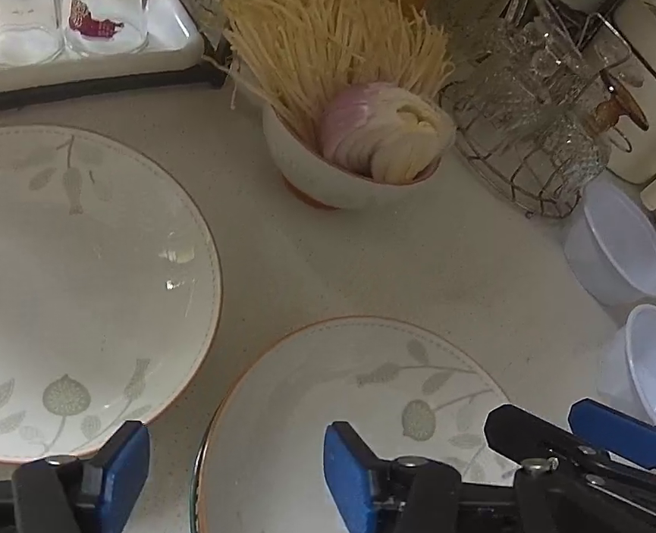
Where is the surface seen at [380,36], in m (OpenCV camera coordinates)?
(0.036, -0.144, 0.337)

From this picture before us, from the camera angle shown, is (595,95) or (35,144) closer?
(35,144)

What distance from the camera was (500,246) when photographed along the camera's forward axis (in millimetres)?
437

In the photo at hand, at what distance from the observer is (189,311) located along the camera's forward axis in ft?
0.88

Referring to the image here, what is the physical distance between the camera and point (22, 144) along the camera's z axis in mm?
272

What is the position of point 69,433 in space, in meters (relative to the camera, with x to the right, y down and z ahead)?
(-0.110, 0.072, 0.218)

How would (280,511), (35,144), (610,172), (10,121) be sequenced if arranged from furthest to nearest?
1. (610,172)
2. (10,121)
3. (35,144)
4. (280,511)

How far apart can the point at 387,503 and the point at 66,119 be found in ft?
1.05

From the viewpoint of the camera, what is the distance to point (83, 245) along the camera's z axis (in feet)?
0.93

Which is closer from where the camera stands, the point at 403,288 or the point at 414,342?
the point at 414,342

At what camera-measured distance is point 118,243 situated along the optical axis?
0.951 feet

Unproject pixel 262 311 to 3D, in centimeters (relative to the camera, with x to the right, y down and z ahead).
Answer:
(-3.6, 2.5, 31.4)

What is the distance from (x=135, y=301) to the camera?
280 millimetres

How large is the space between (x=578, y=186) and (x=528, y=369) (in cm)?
17.1

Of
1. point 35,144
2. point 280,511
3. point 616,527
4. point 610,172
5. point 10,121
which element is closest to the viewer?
point 616,527

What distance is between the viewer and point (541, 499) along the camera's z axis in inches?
3.49

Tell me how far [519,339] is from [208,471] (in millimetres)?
252

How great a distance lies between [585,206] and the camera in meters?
0.44

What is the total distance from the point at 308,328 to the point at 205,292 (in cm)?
5.3

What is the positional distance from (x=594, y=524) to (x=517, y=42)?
0.41 m

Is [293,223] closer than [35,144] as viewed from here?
No

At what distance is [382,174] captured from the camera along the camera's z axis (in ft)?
1.05

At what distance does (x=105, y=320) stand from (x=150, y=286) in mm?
30
